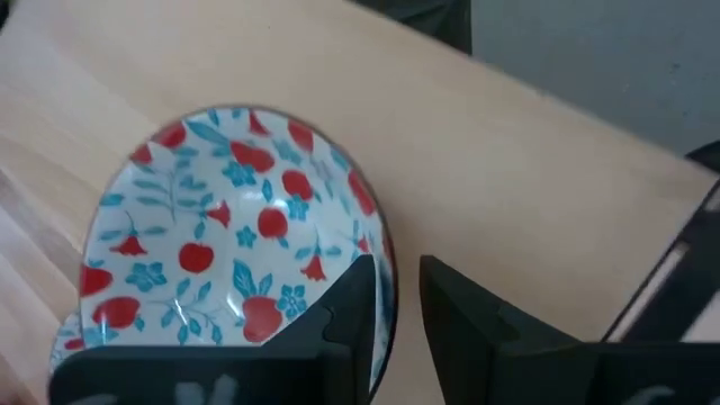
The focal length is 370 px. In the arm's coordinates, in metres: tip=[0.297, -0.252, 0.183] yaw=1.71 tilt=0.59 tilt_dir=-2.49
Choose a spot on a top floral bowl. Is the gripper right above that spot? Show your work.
Top floral bowl: pixel (239, 219)
Going straight down, the gripper lands at: (420, 264)
Gap right in the image ≈ -0.071 m
Gap up in the image ≈ 0.018 m
Image right, in the arm's axes = (cos(yaw), sin(yaw)) = (cos(1.71), sin(1.71)) = (-0.139, 0.990)
Image up, in the arm's axes = (-sin(yaw), cos(yaw)) = (-0.990, -0.139)
Move = gap right × image right + gap up × image up = -0.071 × (-0.139, 0.990) + 0.018 × (-0.990, -0.139) = (-0.008, -0.073) m
New position = tip + move = (0.297, -0.252) + (-0.008, -0.073) = (0.289, -0.325) m
Distance to move = √((-0.008)² + (-0.073)²) = 0.073 m
Lined up (within 0.02 m)? 0.073 ≥ 0.02, so no
